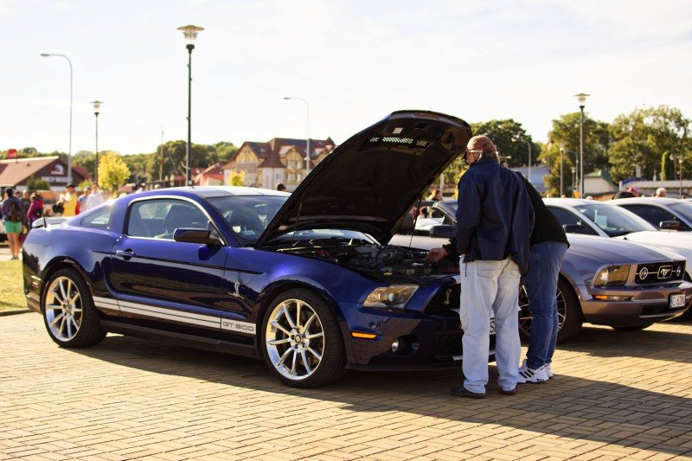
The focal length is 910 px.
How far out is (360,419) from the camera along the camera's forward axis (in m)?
5.96

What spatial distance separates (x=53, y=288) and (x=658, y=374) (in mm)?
5634

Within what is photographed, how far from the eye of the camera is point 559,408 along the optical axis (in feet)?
20.7

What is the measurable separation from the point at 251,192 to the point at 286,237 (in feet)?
3.04

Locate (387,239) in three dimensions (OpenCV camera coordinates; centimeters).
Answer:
(39, 8, 870)

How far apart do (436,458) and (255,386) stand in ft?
7.98

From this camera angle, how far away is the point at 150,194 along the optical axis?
8.48 meters

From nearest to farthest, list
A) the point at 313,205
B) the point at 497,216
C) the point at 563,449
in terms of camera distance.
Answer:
1. the point at 563,449
2. the point at 497,216
3. the point at 313,205

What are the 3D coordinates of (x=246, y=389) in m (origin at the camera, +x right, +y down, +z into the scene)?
(-0.77, 1.23, 6.98)

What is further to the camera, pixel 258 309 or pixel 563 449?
pixel 258 309

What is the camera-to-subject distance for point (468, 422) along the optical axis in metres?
5.89

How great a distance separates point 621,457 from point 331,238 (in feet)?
12.2

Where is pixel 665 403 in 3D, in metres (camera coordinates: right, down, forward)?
(2.28, 1.23, 6.46)

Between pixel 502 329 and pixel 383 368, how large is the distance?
955 mm

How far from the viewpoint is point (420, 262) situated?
7570mm

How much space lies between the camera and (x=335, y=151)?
7129mm

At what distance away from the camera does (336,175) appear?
7.54 m

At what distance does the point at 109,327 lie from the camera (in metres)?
8.37

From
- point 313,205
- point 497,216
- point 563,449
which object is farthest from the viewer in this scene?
point 313,205

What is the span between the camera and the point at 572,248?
30.8ft

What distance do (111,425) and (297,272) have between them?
1.84 metres

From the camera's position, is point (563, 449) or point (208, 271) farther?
point (208, 271)
